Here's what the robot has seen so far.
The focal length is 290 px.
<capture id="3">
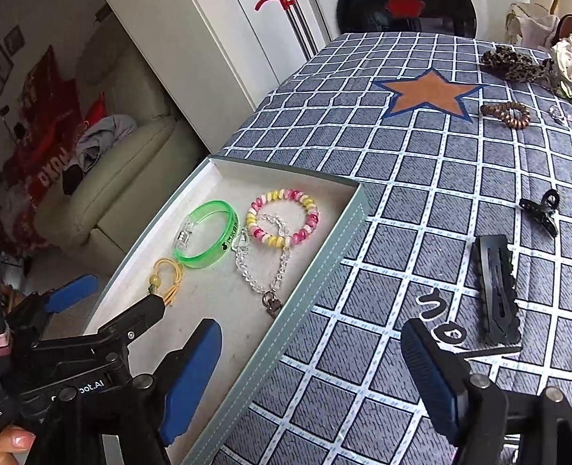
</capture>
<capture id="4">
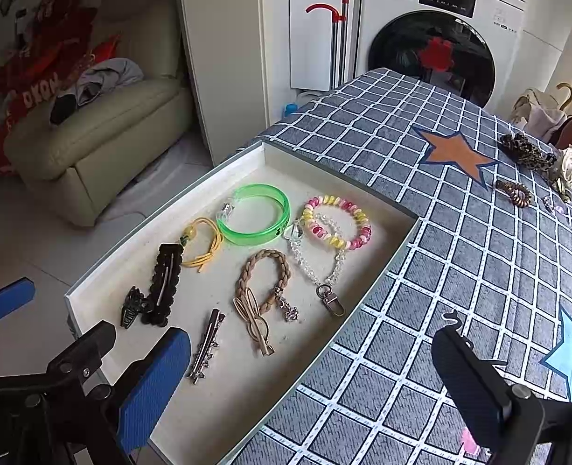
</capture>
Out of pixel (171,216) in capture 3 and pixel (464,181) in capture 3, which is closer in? pixel (464,181) in capture 3
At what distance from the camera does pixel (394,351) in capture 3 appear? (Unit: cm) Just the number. 16.4
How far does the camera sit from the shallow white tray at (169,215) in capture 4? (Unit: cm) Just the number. 28.7
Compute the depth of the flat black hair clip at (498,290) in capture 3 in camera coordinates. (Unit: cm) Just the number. 15.1
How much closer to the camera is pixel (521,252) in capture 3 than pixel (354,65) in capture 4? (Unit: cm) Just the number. 78.2
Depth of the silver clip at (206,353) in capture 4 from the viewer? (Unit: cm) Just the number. 20.7
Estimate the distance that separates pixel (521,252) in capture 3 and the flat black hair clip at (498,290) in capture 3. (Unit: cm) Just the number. 4.1
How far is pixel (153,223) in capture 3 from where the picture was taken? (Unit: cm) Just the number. 30.7
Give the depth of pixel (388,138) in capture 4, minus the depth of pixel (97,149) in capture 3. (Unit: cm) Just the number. -47.2
